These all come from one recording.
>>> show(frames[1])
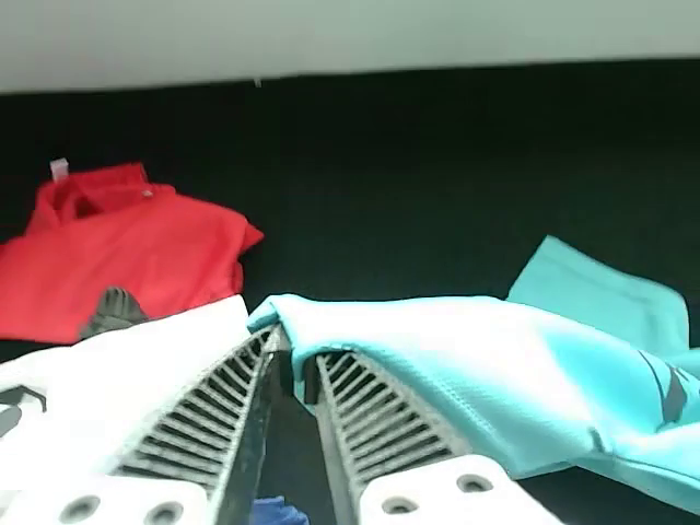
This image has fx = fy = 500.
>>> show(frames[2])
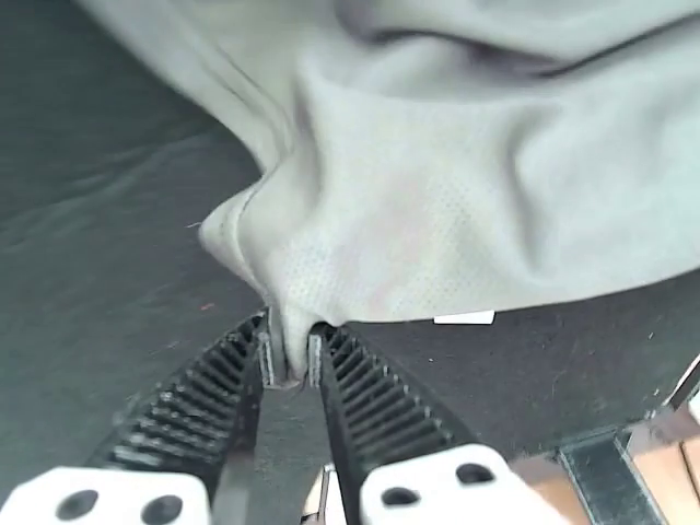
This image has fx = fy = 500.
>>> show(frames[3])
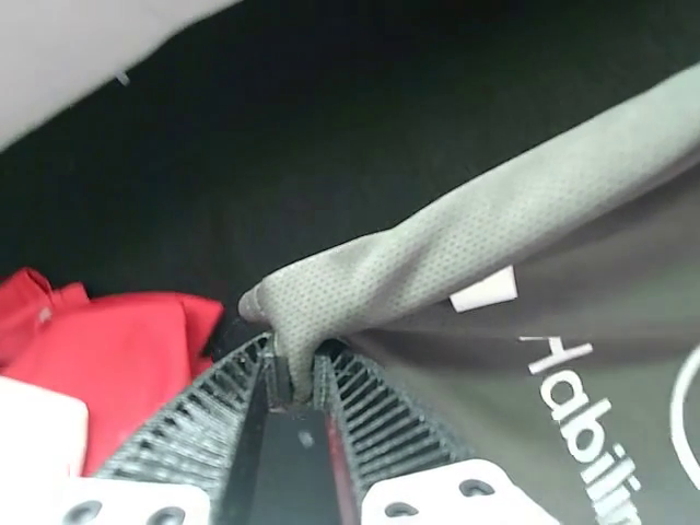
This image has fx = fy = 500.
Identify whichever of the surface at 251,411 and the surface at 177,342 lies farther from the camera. The surface at 177,342.
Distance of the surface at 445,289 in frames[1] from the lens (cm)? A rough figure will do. 38 centimetres.
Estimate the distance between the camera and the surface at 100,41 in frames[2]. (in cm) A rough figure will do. 16 centimetres.
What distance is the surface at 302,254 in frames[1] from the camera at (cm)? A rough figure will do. 45 centimetres.
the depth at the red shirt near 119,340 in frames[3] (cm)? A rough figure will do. 28 centimetres.
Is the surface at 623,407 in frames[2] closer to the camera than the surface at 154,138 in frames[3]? Yes.
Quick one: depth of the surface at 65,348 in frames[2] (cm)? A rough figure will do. 22 centimetres.
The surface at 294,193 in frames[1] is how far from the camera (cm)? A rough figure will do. 49 centimetres.
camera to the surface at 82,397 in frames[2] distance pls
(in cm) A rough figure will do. 23 centimetres.
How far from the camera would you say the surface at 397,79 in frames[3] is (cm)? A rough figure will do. 28 centimetres.
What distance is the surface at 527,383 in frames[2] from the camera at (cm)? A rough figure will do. 24 centimetres.
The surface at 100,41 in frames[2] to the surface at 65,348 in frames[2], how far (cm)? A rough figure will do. 13 centimetres.
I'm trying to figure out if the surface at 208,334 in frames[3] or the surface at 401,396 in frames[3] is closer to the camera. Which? The surface at 401,396 in frames[3].
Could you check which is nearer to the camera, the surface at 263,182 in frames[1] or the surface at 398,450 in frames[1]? The surface at 398,450 in frames[1].
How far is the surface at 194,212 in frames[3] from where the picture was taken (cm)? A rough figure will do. 34 centimetres.
